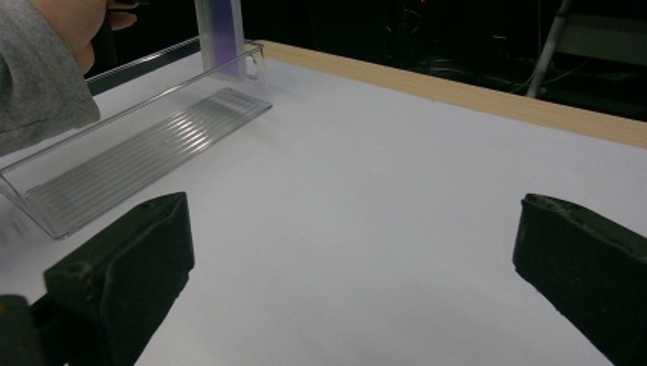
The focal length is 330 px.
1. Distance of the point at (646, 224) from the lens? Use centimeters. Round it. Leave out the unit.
23
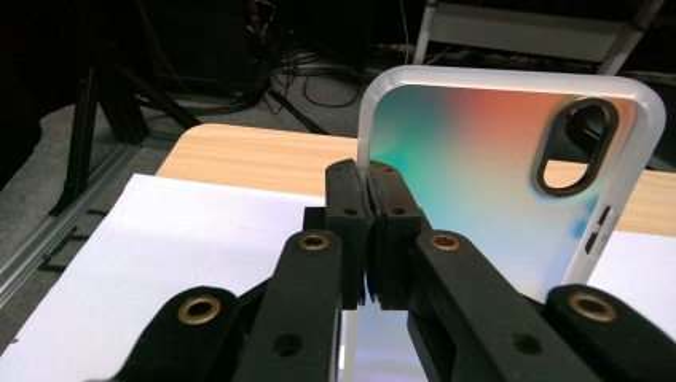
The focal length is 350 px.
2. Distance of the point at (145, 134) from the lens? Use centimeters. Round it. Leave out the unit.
125
